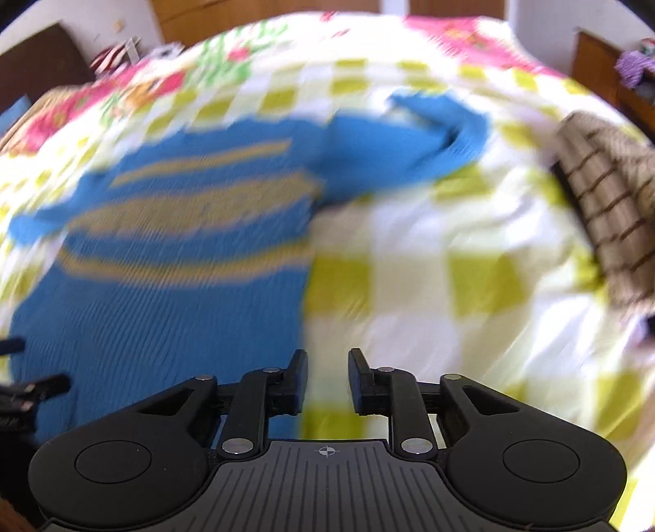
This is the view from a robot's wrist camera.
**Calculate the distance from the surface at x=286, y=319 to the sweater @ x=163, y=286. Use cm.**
11.9

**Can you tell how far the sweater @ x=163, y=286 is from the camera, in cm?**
23.3

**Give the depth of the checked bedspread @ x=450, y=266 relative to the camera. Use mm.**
209

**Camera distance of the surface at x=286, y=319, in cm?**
19.9

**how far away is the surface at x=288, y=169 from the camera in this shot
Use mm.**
291

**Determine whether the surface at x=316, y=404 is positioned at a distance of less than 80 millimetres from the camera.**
no

